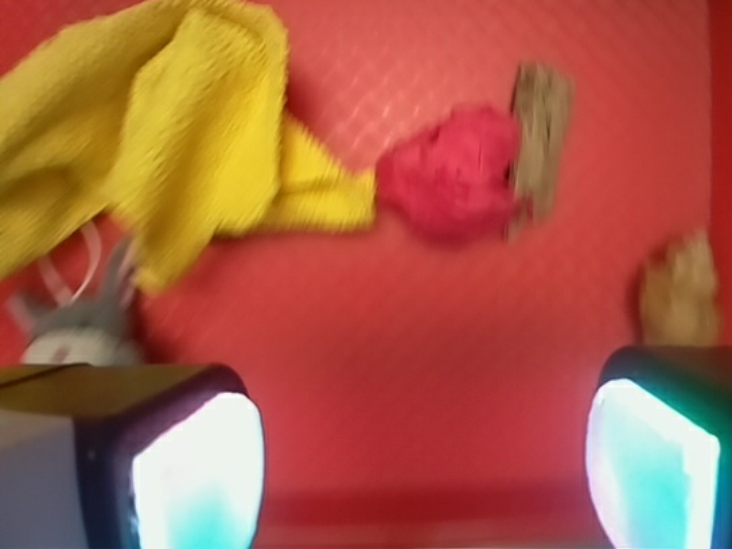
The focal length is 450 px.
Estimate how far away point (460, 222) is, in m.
0.154
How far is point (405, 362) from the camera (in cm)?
18.4
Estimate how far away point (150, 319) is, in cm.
17.9
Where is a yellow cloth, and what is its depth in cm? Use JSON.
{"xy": [156, 115], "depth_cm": 13.7}
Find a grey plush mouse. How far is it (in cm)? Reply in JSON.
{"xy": [88, 330], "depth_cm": 15.8}
